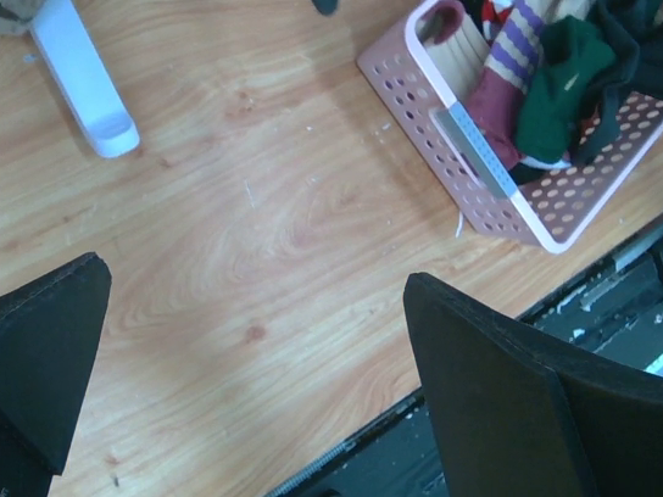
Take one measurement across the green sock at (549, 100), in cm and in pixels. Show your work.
Real size ≈ 10.1 cm
Opposite edges: (523, 153), (590, 23)
Size in pixels = √((590 − 523)² + (153 − 23)²) = 146 px
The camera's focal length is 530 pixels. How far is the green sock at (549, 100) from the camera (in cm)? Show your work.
Distance from the camera = focal length × real size / size in pixels = 530 × 10.1 / 146 = 36.7 cm
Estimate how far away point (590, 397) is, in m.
0.07
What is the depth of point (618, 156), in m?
0.42
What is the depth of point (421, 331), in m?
0.13
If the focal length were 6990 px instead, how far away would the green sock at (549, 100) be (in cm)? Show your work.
Distance from the camera = focal length × real size / size in pixels = 6990 × 10.1 / 146 = 483.6 cm
